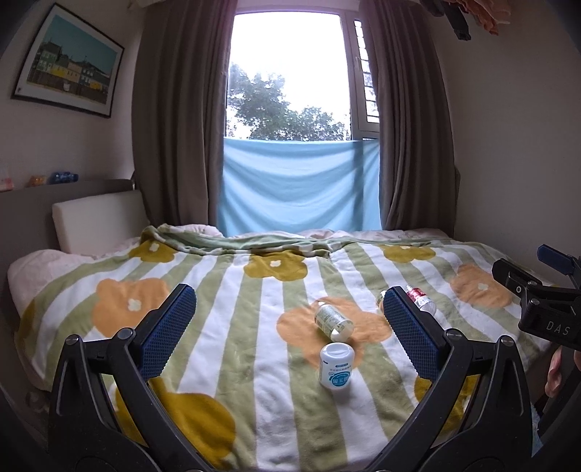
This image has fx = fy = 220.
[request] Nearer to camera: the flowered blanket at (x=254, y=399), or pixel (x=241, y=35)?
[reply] the flowered blanket at (x=254, y=399)
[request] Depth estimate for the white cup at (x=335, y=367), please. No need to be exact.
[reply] 31 centimeters
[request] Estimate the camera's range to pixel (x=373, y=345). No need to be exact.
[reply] 42 centimeters
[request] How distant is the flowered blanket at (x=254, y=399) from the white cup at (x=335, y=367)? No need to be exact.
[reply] 15 centimeters
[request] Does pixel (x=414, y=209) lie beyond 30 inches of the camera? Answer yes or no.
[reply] yes
